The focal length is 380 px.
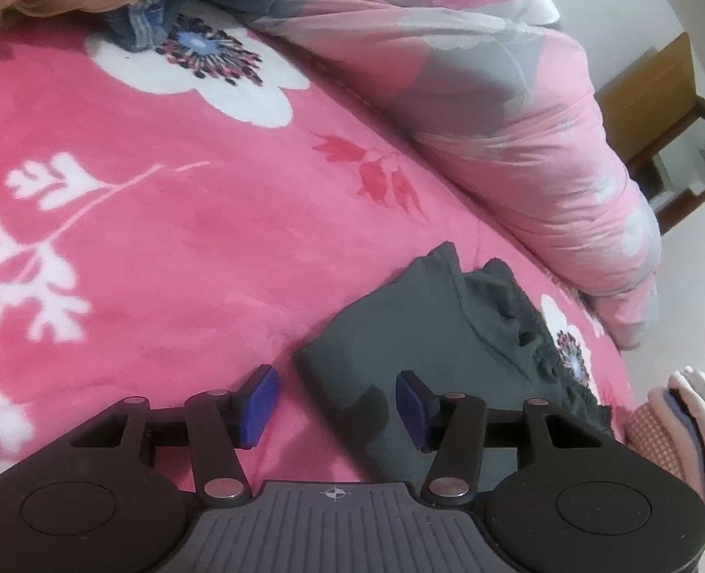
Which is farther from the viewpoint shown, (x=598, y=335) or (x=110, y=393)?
(x=598, y=335)

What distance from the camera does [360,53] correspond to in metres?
0.363

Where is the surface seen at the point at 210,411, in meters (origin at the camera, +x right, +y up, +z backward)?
(-0.036, -0.032, -0.089)

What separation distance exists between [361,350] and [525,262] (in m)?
0.452

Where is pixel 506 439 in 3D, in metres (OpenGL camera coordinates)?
(0.041, -0.041, -0.091)

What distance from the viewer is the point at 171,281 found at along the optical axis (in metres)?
0.147

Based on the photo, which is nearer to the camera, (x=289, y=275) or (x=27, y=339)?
(x=27, y=339)

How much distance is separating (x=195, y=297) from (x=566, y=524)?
15.0 cm

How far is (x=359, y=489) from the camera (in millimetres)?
63

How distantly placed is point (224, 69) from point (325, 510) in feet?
1.101

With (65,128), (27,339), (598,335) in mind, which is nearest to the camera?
(27,339)

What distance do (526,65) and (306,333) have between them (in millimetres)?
394

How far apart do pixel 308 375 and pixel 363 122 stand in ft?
1.097

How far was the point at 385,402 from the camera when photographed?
0.171 metres

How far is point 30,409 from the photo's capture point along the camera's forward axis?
8.1 cm

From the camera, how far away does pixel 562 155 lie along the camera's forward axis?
42.4cm

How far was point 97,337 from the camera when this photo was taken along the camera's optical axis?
111 mm

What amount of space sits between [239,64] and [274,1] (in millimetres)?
106

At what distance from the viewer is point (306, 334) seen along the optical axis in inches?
7.24

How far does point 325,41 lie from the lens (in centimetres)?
35.9

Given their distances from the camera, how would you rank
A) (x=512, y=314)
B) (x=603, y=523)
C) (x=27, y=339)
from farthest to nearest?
(x=512, y=314)
(x=27, y=339)
(x=603, y=523)

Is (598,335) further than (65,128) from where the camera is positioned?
Yes

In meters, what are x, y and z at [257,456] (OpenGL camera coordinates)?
(-0.035, -0.064, -0.131)
